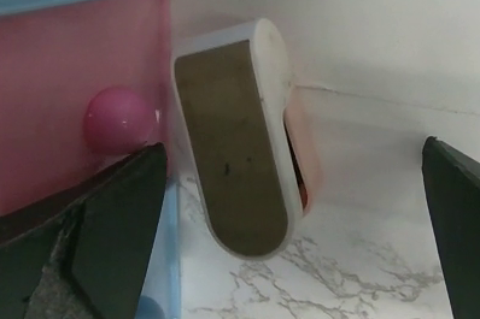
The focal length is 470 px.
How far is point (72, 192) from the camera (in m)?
0.104
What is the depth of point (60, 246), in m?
0.085
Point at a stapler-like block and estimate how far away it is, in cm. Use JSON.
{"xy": [233, 146], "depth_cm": 12.7}
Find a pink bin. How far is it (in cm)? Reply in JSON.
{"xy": [64, 82], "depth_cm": 11.7}
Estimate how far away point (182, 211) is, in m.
0.185
